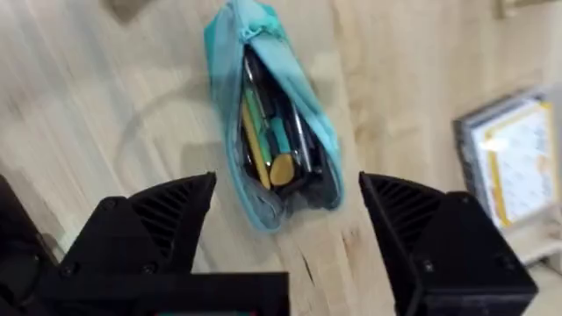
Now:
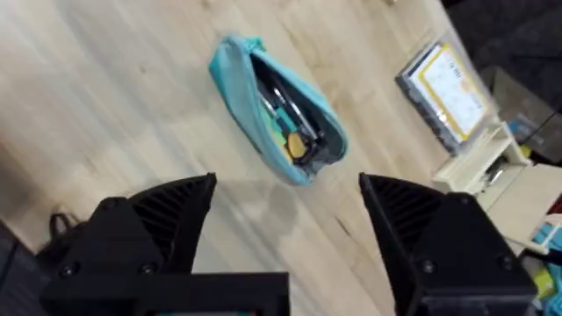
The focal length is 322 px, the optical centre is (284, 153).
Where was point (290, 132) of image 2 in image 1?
[279, 151]
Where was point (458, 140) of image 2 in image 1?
[496, 226]
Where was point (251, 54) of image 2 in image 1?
[247, 45]
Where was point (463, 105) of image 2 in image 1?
[525, 187]
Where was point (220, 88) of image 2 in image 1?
[210, 64]
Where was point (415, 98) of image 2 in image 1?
[467, 156]
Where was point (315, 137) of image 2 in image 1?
[309, 170]
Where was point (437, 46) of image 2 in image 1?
[533, 102]
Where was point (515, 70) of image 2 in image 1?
out of view
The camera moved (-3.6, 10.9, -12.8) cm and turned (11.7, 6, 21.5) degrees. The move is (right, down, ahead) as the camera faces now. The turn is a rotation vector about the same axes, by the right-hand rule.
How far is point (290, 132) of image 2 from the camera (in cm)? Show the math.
Match in image 1: (279, 151)
Lens distortion: small
With the camera's turn undone = (279, 151) rotated by (-11.7, -6, -21.5) degrees = (257, 225)
Parallax in y = 225 - 132 = 93 px
Pixels from centre = 225 - 153 = 72 px
Depth = (focal length · move down - pixels from centre · move ahead) / parallax = (322 · 10.9 - 72 · (-12.8)) / 93 = (3509.8 - (-921.6)) / 93 = 4431.4 / 93 = 47.6 cm
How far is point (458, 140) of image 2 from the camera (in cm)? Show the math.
Match in image 1: (496, 226)
Lens distortion: small
With the camera's turn undone = (496, 226) rotated by (-11.7, -6, -21.5) degrees = (482, 213)
Parallax in y = 213 - 140 = 73 px
Pixels from centre = 213 - 153 = 60 px
Depth = (focal length · move down - pixels from centre · move ahead) / parallax = (322 · 10.9 - 60 · (-12.8)) / 73 = (3509.8 - (-768)) / 73 = 4277.8 / 73 = 58.6 cm
